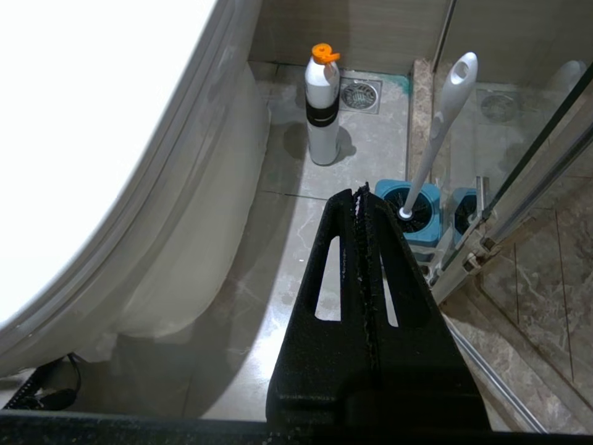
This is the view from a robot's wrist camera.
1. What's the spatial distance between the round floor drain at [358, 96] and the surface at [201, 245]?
About 50 centimetres.
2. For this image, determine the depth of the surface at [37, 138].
About 36 centimetres.
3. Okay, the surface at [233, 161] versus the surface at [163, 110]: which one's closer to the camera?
The surface at [163, 110].
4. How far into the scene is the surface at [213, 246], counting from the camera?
About 68 centimetres.
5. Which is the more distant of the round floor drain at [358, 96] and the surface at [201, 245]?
The round floor drain at [358, 96].
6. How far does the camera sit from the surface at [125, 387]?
About 67 centimetres.
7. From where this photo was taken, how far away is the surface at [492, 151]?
About 39 centimetres.
